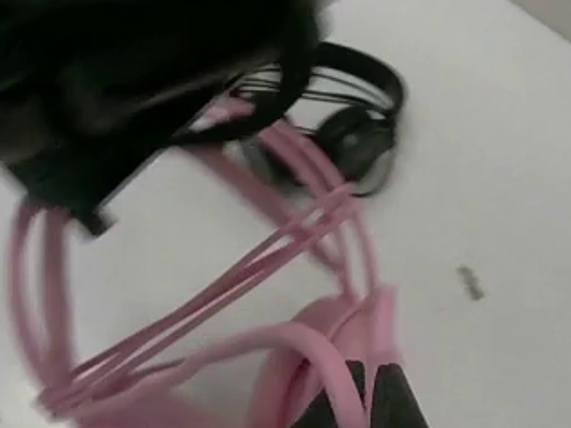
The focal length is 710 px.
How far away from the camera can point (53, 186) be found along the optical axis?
0.264 m

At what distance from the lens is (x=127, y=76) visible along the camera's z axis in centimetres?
15.8

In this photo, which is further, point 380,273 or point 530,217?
point 530,217

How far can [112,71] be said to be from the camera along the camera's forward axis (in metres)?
0.157

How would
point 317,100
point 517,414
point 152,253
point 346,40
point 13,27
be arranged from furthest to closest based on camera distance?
point 346,40, point 317,100, point 152,253, point 517,414, point 13,27

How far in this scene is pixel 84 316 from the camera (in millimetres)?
502

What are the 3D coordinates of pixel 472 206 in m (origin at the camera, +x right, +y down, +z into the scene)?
(0.156, -0.006, 0.579)

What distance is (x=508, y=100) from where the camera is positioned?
0.655m

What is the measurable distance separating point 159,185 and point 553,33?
16.95 inches

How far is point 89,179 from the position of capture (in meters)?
0.262

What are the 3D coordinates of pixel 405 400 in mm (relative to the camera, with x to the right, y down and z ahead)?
(20, 31, 114)

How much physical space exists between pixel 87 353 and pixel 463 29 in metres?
0.468

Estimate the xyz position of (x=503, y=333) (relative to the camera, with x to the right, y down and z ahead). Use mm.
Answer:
(163, 89, 510)

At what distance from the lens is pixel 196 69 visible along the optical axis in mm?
159

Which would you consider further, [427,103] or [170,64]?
[427,103]

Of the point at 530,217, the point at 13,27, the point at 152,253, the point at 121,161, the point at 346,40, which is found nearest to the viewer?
the point at 13,27

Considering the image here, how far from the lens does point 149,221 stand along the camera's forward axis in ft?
1.804

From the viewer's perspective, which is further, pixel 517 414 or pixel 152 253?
pixel 152 253

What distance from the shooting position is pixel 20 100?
6.34 inches

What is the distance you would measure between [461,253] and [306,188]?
13.2cm

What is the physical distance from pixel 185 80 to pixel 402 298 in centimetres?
38.9

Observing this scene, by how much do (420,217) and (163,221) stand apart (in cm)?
19.9

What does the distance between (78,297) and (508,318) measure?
31.0 cm
